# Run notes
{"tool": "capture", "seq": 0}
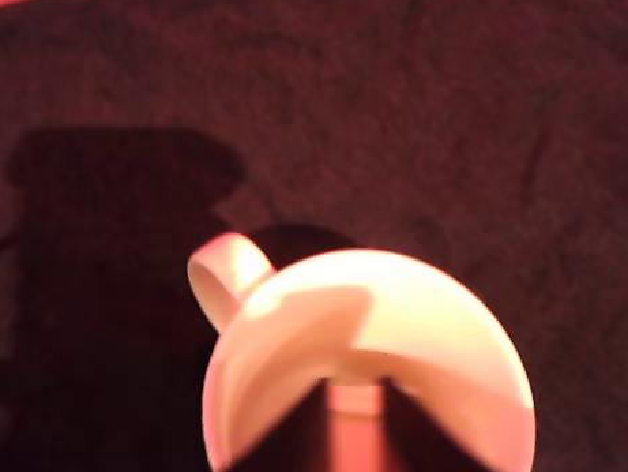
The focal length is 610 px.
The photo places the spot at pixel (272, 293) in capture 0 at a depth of one hundred fifty-nine millimetres.
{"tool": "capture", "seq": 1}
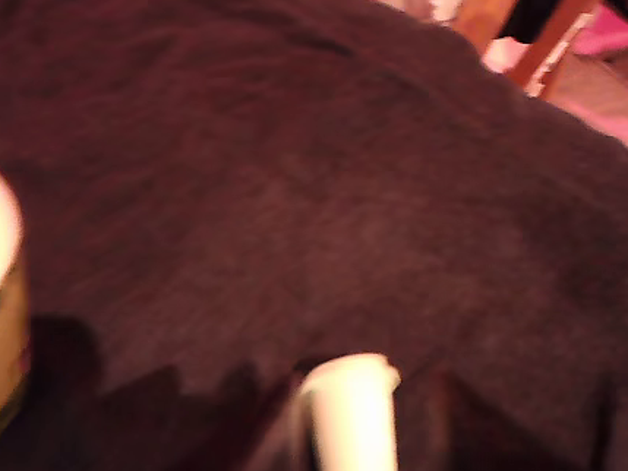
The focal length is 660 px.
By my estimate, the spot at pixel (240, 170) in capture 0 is two hundred sixty-eight millimetres from the camera.
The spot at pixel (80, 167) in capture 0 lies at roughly two hundred fifty-eight millimetres from the camera.
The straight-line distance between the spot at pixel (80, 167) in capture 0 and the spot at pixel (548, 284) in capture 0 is two hundred one millimetres.
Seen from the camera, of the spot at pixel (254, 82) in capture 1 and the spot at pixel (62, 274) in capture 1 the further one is the spot at pixel (254, 82) in capture 1.
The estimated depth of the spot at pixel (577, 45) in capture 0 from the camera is three hundred thirty-two millimetres.
